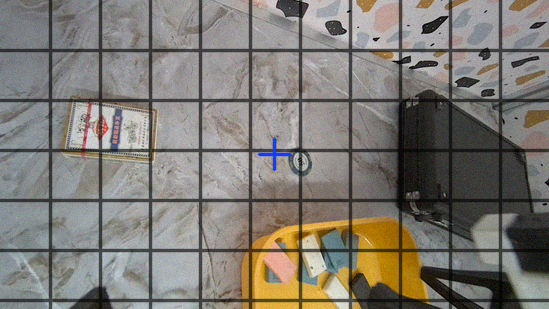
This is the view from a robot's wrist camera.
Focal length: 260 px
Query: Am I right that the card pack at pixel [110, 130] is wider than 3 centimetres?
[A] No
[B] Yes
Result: [B]
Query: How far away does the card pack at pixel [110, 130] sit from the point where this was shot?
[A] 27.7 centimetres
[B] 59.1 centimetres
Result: [A]
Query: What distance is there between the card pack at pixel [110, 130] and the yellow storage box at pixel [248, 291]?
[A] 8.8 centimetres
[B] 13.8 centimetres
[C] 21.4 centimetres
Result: [C]
